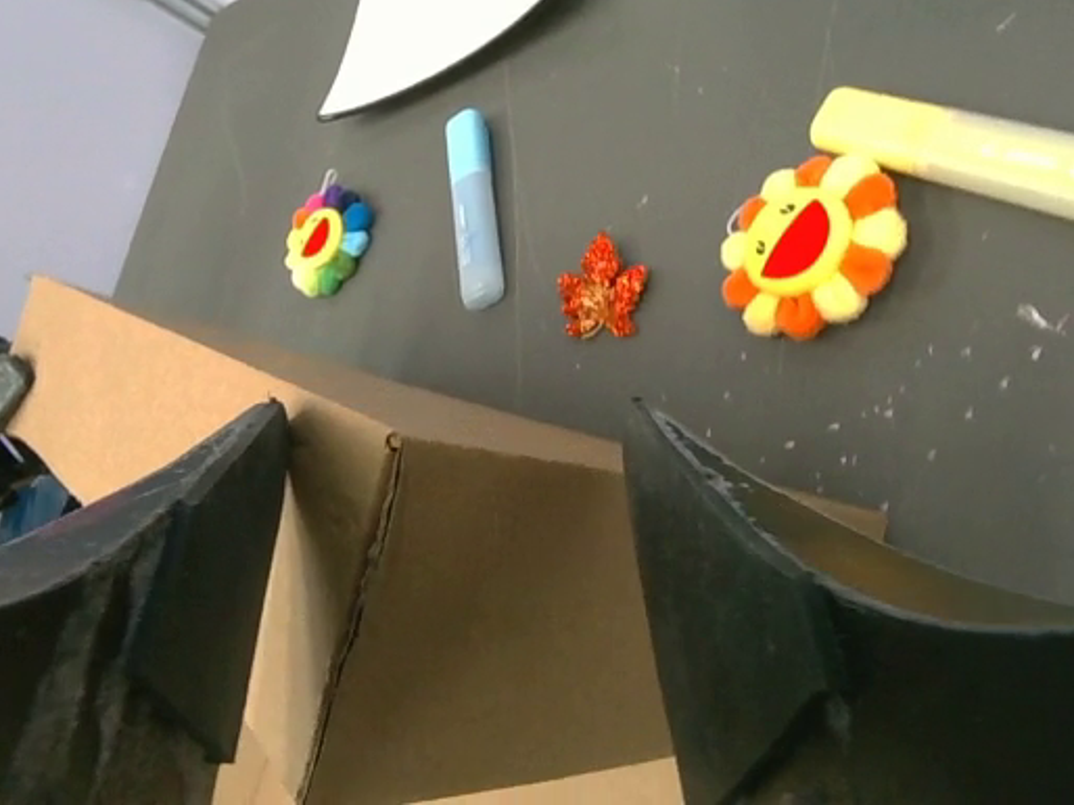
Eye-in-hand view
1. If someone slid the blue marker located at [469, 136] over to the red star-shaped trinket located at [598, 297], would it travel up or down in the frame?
down
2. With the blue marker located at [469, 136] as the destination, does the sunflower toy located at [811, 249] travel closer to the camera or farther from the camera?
farther
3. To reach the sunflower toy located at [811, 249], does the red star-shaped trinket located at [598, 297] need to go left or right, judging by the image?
right
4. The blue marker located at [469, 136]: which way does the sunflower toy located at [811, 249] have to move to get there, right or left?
left
